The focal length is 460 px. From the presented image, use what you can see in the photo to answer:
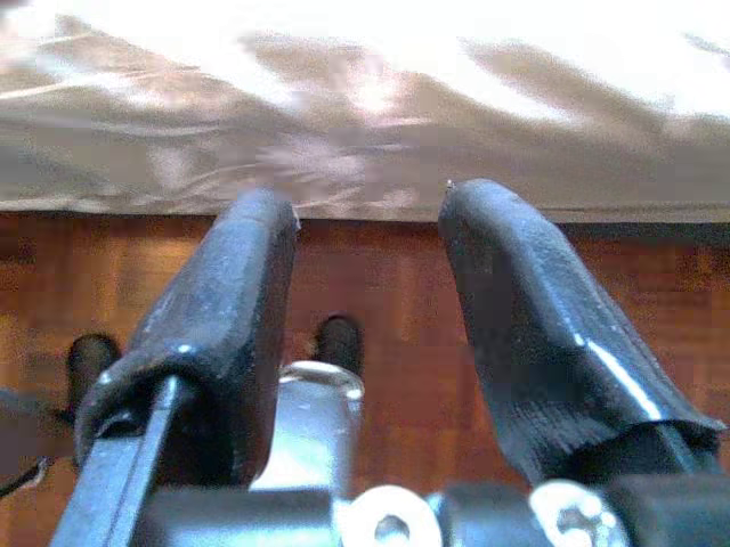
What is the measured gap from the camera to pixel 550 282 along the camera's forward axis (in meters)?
0.062

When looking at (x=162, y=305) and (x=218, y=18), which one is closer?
(x=162, y=305)

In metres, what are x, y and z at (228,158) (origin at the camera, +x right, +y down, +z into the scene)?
(-0.107, -0.089, 0.373)

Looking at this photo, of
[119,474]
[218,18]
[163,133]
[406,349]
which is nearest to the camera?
[119,474]

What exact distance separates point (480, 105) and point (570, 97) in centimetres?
5.6

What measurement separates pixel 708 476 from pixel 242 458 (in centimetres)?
6.1

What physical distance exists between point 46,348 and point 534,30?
76.0 centimetres

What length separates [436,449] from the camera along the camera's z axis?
681mm

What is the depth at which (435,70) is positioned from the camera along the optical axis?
278 millimetres

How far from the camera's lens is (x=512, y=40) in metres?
0.267

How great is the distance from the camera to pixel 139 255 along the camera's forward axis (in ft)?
2.244

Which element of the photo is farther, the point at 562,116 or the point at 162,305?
the point at 562,116

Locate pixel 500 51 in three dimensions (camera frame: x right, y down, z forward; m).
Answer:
(0.084, -0.129, 0.270)

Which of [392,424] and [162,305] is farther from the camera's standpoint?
[392,424]

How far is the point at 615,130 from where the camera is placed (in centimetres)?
30.3

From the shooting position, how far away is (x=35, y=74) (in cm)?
28.4

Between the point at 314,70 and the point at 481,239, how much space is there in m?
0.238

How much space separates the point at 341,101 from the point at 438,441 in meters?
0.549

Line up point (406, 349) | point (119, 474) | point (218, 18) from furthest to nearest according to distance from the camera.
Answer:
point (406, 349), point (218, 18), point (119, 474)

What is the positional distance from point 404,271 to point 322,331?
0.150 metres

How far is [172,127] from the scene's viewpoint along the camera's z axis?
0.328 meters

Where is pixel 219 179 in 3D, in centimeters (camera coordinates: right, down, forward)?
(-12.5, -7.9, 40.8)

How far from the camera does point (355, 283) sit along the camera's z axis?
2.243 ft
